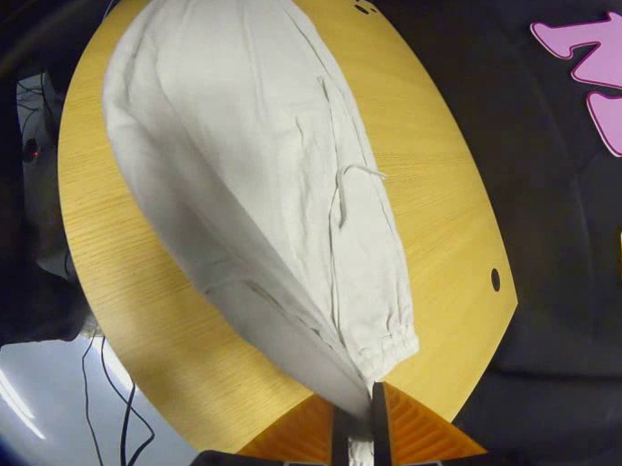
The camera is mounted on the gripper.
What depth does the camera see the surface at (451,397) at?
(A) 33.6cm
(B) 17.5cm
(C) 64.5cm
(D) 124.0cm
A
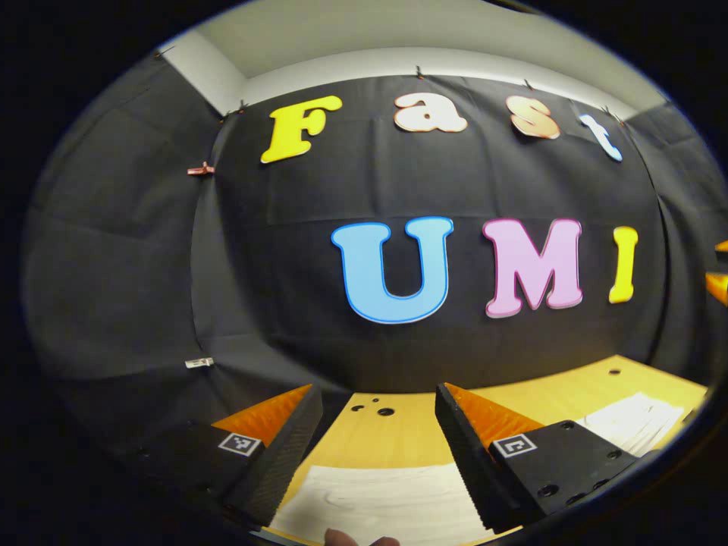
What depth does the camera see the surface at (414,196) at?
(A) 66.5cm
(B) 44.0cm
A
